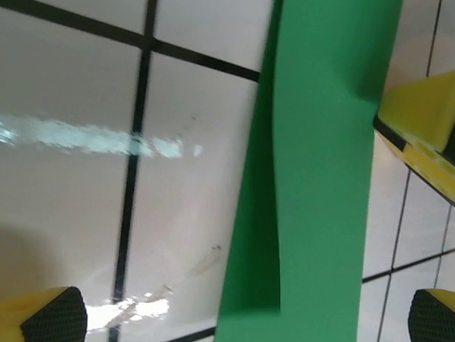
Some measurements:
**Check whether the end effector's approach axis comes within 3 centimeters of the thin green paper sheet located at (290, 301).**
No.

**How far to go forward till I'm level with the thin green paper sheet located at (290, 301) (centimeters)? Reply in plain English.**
Projected onto the approach axis, the distance from the fingertips to the thin green paper sheet located at (290, 301) comes to 6.2 centimeters.

